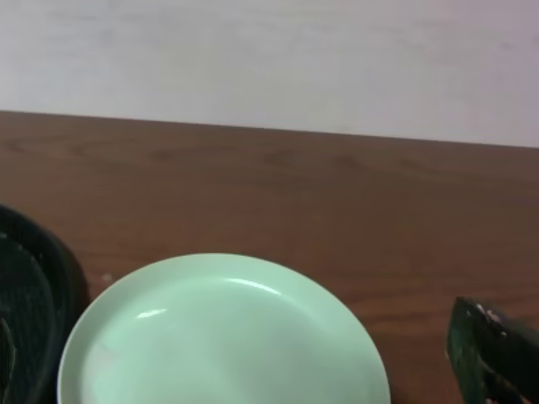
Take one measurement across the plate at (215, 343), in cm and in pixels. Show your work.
Actual size: about 18.5 cm
Opposite edges: (68, 340), (370, 340)
Size in the image = 370 - 68 = 302 px
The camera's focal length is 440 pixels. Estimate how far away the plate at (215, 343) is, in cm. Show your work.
Depth = focal length * actual size / size in the image = 440 * 18.5 / 302 = 27.0 cm
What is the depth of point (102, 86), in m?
0.62
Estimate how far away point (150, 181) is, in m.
0.49
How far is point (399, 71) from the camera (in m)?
0.57
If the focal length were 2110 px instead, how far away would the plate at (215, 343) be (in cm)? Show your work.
Depth = focal length * actual size / size in the image = 2110 * 18.5 / 302 = 129.3 cm
